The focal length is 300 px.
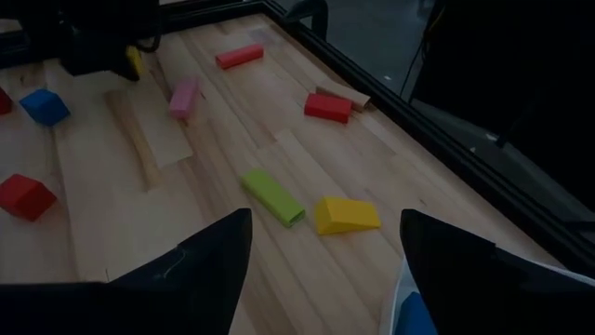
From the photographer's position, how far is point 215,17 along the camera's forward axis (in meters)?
0.57

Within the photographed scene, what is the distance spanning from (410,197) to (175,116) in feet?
1.01

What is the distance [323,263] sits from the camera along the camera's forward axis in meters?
0.28

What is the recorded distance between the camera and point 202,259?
2.66 inches

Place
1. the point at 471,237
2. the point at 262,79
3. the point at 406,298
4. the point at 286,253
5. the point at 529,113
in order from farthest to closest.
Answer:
the point at 529,113 > the point at 262,79 > the point at 286,253 > the point at 406,298 > the point at 471,237

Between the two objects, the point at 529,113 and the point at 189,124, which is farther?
the point at 529,113

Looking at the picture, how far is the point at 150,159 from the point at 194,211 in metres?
0.10

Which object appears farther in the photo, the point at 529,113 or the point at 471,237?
the point at 529,113

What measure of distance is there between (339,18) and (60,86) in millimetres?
2558

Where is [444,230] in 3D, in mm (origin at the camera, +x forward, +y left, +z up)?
(86, -41, -17)

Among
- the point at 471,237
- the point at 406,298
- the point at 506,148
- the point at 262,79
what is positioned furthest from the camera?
the point at 506,148

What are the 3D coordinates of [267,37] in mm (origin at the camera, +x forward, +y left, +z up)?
(546, 59, 237)

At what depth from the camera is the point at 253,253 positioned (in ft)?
0.92

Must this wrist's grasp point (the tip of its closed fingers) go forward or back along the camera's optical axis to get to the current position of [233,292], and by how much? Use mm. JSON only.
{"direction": "back", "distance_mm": 22}

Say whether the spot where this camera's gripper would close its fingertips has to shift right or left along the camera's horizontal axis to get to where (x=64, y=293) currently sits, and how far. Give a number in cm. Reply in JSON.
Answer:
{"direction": "left", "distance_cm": 3.8}

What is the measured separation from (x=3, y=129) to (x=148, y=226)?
0.825 ft

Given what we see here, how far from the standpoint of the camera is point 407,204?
32.7 centimetres

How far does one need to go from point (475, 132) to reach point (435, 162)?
60.78 inches

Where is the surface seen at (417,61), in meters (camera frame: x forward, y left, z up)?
(1.791, -0.702, 0.637)

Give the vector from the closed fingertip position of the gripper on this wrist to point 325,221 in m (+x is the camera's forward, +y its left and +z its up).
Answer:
(0.181, -0.014, -0.031)

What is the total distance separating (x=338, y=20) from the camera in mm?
2566

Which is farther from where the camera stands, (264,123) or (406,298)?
(264,123)

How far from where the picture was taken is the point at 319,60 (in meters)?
0.51

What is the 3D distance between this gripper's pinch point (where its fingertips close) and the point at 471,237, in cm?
4.5

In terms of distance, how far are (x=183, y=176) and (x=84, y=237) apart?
0.11 metres

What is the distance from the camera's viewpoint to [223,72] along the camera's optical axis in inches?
18.49

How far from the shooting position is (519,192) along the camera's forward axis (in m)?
0.33
